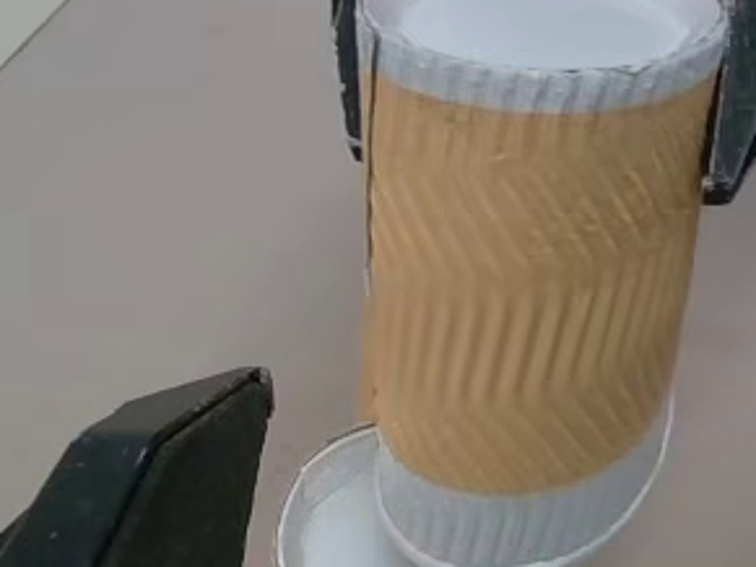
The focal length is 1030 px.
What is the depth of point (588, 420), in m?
0.147
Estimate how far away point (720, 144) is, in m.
0.137
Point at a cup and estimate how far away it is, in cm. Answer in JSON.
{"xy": [541, 58], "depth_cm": 12.7}
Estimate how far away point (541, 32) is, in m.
0.131
